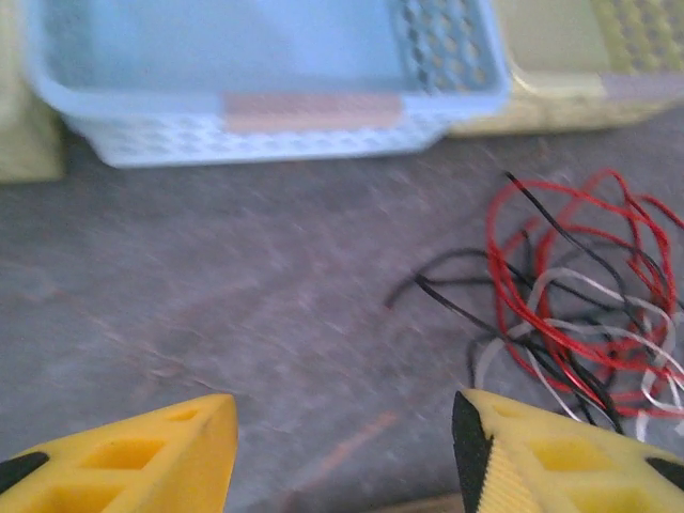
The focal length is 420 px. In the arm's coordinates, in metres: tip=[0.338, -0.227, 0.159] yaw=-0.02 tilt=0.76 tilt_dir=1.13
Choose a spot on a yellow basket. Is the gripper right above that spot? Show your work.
Yellow basket: at (594, 63)
Where the gripper would land: (249, 380)
Error right in the image ≈ 0.283 m
Error up in the image ≈ 0.253 m
Image right, in the arm's axes = (cos(yaw), sin(yaw)) = (cos(-0.02), sin(-0.02)) = (1.000, -0.020)
Image up, in the arm's axes = (-sin(yaw), cos(yaw)) = (0.020, 1.000)
Move = error right × image right + error up × image up = 0.283 × (1.000, -0.020) + 0.253 × (0.020, 1.000) = (0.288, 0.247) m
Target = tip + move = (0.338, -0.227) + (0.288, 0.247) = (0.626, 0.020) m
Length of the move = √(0.288² + 0.247²) = 0.379 m
Lined up (within 0.02 m)? 0.379 ≥ 0.02, so no
